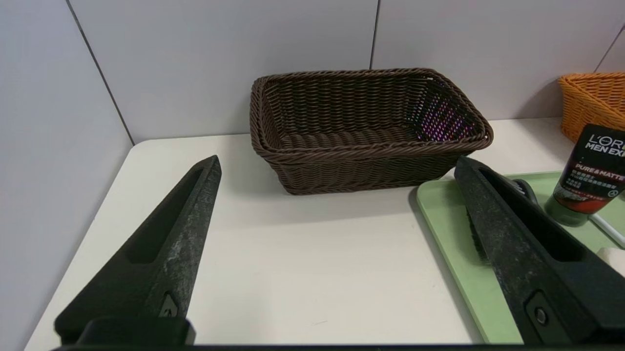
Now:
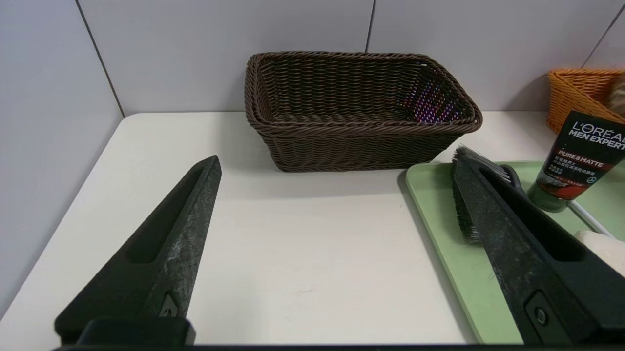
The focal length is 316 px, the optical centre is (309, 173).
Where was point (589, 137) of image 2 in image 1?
[607, 150]
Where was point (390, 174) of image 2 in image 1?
[401, 192]
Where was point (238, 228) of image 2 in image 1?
[248, 257]
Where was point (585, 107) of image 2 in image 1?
[601, 114]
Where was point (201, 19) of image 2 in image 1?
[205, 47]
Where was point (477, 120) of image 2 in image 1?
[488, 135]
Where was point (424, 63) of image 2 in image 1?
[430, 77]
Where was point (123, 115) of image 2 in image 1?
[132, 143]
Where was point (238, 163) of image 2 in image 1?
[246, 187]
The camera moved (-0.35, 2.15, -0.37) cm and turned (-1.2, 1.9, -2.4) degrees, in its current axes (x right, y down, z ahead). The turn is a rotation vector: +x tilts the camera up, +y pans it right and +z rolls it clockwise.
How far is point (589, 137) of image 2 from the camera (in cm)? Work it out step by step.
Same point in image 1: (607, 150)
Lens distortion: small
Without the rotation = (607, 150) rotated by (1.2, -1.9, 2.4) degrees = (589, 156)
Parallax in y = 156 - 137 = 19 px
Pixels from centre = 156 - 173 = -17 px
Depth = (focal length * move down - pixels from centre * move ahead) / parallax = (316 * 2.15 - (-17) * (-0.37)) / 19 = (679.4 - 6.29) / 19 = 673.11 / 19 = 35.4 cm
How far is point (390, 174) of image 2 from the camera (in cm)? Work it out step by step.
Same point in image 1: (401, 192)
Lens distortion: small
Without the rotation = (401, 192) rotated by (1.2, -1.9, 2.4) degrees = (389, 189)
Parallax in y = 189 - 174 = 15 px
Pixels from centre = 189 - 173 = 16 px
Depth = (focal length * move down - pixels from centre * move ahead) / parallax = (316 * 2.15 - 16 * (-0.37)) / 15 = (679.4 - (-5.92)) / 15 = 685.32 / 15 = 45.7 cm
